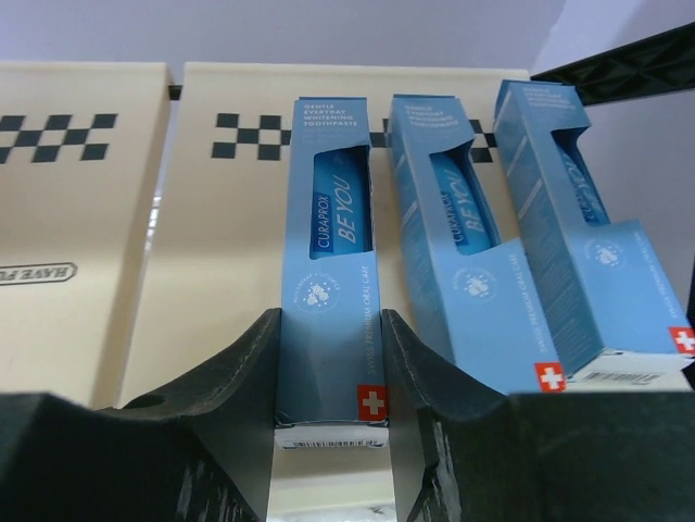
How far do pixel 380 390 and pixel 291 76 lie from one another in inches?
8.53

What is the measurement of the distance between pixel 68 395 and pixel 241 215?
10.3cm

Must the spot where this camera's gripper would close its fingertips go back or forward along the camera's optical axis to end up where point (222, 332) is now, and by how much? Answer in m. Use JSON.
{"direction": "forward", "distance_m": 0.025}

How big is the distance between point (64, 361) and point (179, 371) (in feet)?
0.144

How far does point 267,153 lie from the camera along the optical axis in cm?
23.3

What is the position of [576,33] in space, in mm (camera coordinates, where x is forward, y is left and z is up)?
(351, -188, 191)

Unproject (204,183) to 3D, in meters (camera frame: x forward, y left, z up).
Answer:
(0.218, 0.075, 0.041)

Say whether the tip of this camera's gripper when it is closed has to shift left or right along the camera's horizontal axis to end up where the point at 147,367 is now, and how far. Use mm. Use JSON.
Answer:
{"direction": "left", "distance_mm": 72}

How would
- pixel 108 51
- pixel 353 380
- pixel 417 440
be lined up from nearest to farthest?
pixel 417 440 < pixel 353 380 < pixel 108 51

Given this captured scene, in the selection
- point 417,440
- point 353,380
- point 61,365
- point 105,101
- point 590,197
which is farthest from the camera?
point 105,101

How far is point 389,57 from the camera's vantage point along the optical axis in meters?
0.382

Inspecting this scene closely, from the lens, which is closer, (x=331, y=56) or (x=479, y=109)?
(x=479, y=109)

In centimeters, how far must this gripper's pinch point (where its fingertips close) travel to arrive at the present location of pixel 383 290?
4.9

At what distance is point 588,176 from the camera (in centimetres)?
21.5

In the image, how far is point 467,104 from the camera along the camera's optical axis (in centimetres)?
26.7

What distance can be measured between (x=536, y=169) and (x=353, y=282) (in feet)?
0.371

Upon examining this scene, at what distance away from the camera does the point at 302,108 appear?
7.91 inches

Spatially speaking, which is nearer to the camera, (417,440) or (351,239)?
(417,440)

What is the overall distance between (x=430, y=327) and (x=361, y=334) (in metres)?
0.038

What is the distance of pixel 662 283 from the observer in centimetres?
16.7

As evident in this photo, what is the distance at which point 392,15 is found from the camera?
353 mm

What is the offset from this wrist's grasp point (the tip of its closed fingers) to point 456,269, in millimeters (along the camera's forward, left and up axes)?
(14, -47, 17)

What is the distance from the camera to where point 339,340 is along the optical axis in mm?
134

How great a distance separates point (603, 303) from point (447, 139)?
101mm

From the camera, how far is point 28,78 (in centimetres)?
24.7

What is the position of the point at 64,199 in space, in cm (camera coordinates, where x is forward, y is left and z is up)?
(20.4, 13.8, 3.1)

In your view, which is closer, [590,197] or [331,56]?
[590,197]
